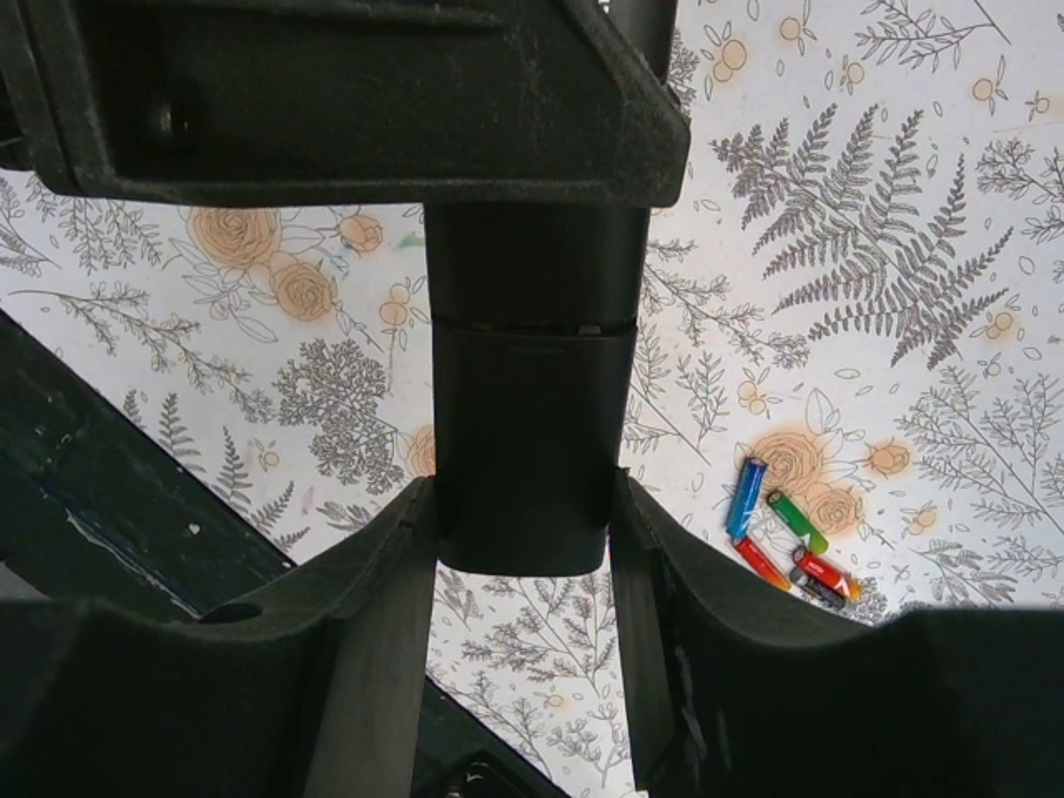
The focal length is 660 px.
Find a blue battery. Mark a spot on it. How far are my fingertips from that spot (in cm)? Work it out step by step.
Where the fingertips would meet: pixel (526, 490), depth ≈ 14.9 cm
Blue battery: pixel (752, 477), depth ≈ 33.0 cm
Ahead = object depth - fingertip depth = 33.0 - 14.9 = 18.1 cm
Right of the fingertips ≈ 11.2 cm
Down from the fingertips ≈ 1.7 cm
Total distance = √(ahead² + right² + down²) = √(18.1² + 11.2² + 1.7²) = 21.4 cm
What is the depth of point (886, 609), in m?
0.370
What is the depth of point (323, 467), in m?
0.336
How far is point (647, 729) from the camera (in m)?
0.092
